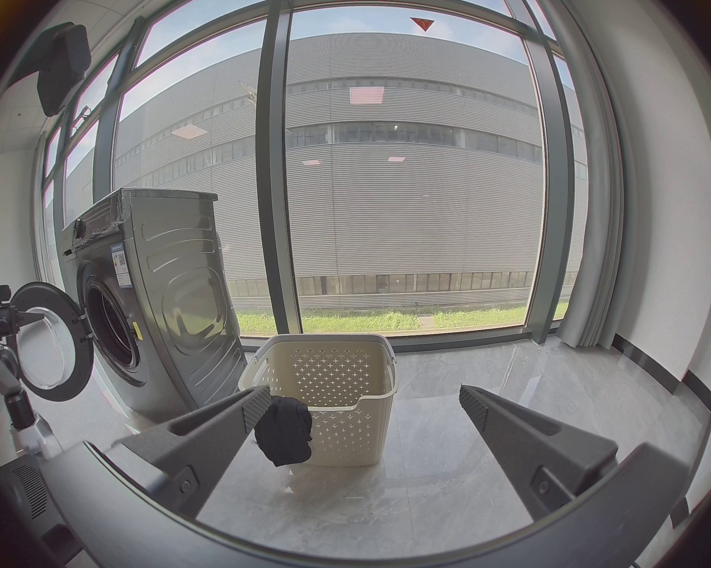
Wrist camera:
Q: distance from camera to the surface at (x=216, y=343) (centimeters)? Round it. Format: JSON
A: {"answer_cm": 65}
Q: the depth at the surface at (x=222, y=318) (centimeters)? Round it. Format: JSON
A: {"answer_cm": 70}
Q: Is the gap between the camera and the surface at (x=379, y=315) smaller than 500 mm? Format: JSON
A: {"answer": false}
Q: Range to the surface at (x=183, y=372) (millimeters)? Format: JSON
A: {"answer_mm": 468}
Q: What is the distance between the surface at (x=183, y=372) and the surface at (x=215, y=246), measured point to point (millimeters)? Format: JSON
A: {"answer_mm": 452}
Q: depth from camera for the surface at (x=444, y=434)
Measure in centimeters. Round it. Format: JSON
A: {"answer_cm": 58}
